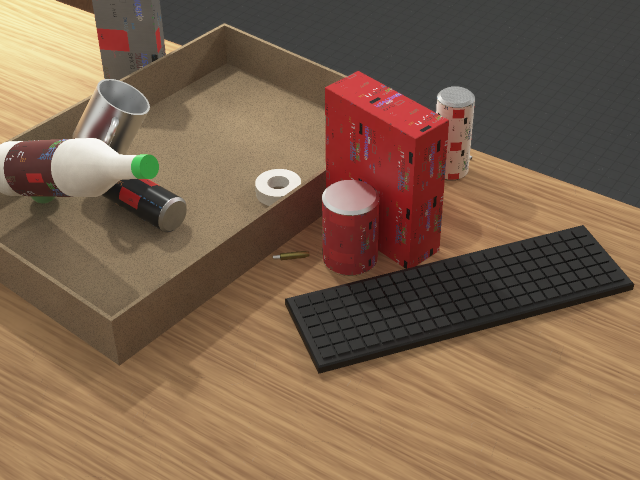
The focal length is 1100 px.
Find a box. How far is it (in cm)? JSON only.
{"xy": [390, 161], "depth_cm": 139.3}
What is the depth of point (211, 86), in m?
1.83
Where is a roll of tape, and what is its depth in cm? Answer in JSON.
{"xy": [275, 180], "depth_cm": 160.7}
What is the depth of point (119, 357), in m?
1.34
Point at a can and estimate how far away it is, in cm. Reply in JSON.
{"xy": [350, 227], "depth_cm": 140.7}
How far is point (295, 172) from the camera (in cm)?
164.0
